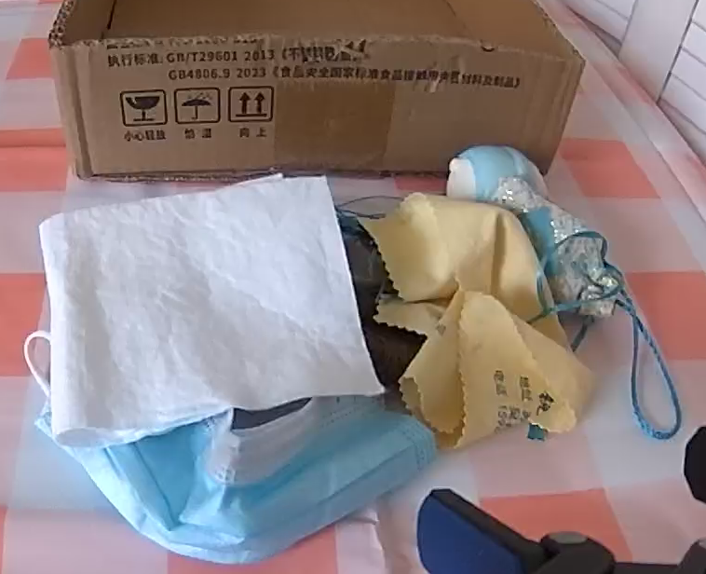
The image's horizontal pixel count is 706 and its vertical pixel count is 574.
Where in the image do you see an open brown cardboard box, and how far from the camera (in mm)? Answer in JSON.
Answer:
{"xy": [313, 105], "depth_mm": 317}

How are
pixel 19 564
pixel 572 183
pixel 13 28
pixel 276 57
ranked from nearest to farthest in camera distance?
pixel 19 564, pixel 276 57, pixel 572 183, pixel 13 28

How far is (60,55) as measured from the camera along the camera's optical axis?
0.27 metres

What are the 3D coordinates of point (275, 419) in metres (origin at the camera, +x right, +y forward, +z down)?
(-0.023, 0.204, 0.039)

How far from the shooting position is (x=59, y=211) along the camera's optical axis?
31.2 cm

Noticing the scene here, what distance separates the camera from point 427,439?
0.24 metres

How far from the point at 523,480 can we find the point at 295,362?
99mm

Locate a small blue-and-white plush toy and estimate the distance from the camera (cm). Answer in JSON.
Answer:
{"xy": [490, 170], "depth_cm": 31.4}

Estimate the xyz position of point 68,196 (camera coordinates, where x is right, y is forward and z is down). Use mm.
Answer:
(-138, 320, -46)

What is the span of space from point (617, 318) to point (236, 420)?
20.3 centimetres

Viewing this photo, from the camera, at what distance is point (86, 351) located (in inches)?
8.69

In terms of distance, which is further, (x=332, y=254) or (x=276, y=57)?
(x=276, y=57)

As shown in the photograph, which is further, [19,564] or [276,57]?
[276,57]

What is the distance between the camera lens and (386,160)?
13.73 inches

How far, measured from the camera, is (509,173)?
0.31 m

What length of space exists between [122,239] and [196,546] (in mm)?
120

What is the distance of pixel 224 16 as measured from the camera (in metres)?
0.44

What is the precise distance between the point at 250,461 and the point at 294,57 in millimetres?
184

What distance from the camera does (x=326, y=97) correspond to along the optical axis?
0.32 metres

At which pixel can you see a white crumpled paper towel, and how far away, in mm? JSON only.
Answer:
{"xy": [201, 310], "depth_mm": 242}

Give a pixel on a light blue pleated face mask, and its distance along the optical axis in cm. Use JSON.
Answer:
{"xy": [257, 497], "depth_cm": 19.3}

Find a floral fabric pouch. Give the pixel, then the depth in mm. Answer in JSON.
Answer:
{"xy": [574, 264], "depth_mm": 297}
